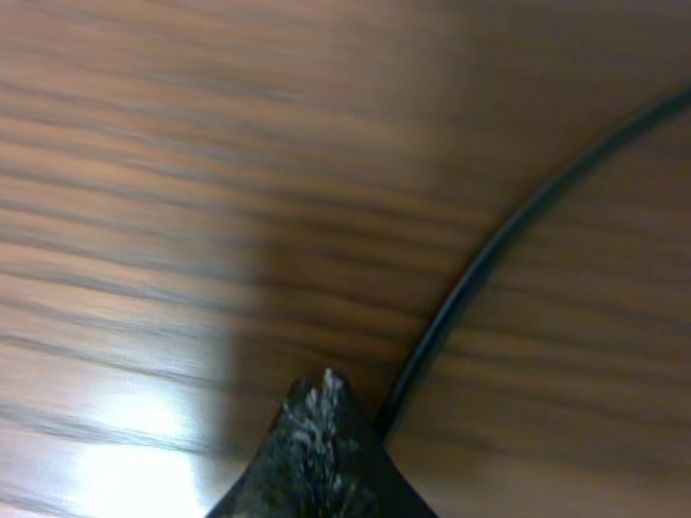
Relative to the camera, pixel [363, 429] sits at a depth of 75 mm.
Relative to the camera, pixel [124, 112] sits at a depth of 92 mm.
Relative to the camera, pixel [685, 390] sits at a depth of 102 mm.
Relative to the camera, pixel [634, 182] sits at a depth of 99 mm.
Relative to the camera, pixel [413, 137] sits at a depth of 96 mm.
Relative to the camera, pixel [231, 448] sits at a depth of 96 mm.
